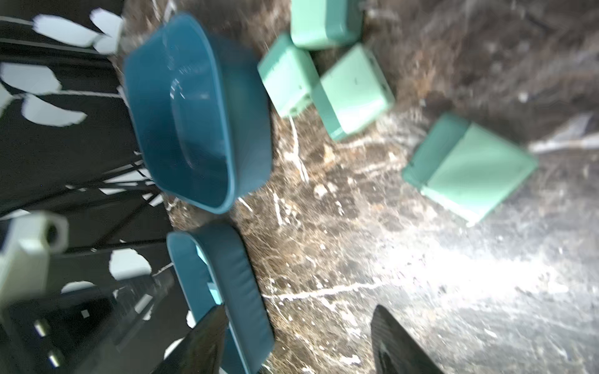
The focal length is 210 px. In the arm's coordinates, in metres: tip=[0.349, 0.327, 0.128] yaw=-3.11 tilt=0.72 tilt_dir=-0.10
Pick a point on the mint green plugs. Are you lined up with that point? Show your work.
Mint green plugs: at (353, 91)
Going straight down, the gripper lands at: (387, 216)
Error right in the picture ≈ -0.026 m
Error up in the picture ≈ 0.088 m
Picture right, in the arm's axes = (cos(yaw), sin(yaw)) = (cos(-3.11), sin(-3.11)) = (-1.000, -0.032)
Picture up, in the arm's axes = (-sin(yaw), cos(yaw)) = (0.032, -1.000)
Move = error right × picture right + error up × picture up = -0.026 × (-1.000, -0.032) + 0.088 × (0.032, -1.000) = (0.029, -0.087) m
Target = tip + move = (0.349, 0.327) + (0.029, -0.087) = (0.378, 0.240) m
Length of the move = √(0.029² + (-0.087)²) = 0.092 m
Lined up (within 0.02 m)? 0.092 ≥ 0.02, so no
